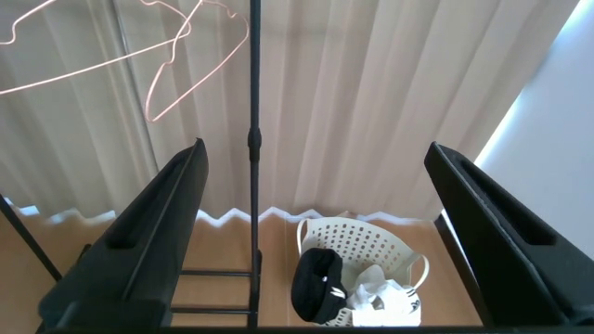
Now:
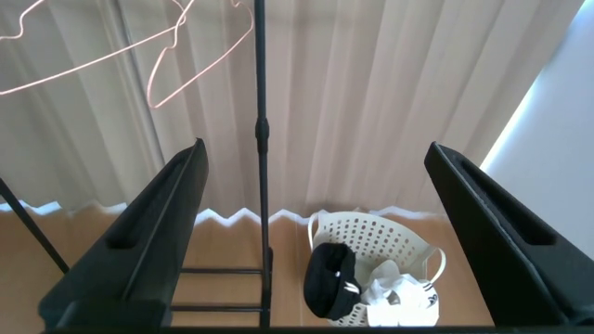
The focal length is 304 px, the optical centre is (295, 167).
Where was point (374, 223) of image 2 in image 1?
[361, 228]
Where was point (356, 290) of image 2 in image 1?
[342, 295]
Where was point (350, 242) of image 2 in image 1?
[337, 247]
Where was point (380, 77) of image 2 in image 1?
[370, 87]
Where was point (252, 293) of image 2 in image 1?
[241, 295]
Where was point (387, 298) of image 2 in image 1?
[372, 303]
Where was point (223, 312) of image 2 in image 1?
[211, 313]
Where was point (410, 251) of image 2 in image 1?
[396, 257]
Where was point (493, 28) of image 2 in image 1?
[480, 44]
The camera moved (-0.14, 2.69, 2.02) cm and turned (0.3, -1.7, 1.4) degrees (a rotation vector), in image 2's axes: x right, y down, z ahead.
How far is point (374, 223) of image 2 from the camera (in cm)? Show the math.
In image 1: (361, 228)
Lens distortion: small
With the camera's turn undone = (361, 228) rotated by (-0.3, 1.7, -1.4) degrees = (372, 228)
Shift in y = 228 - 223 = 5 px, too small to triangulate
Estimated depth ≈ 121.3 cm
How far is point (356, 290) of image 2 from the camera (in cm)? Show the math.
In image 1: (342, 295)
Lens distortion: small
With the camera's turn undone = (342, 295) rotated by (-0.3, 1.7, -1.4) degrees = (355, 296)
Shift in y = 296 - 290 = 6 px, too small to triangulate
Estimated depth ≈ 92.6 cm
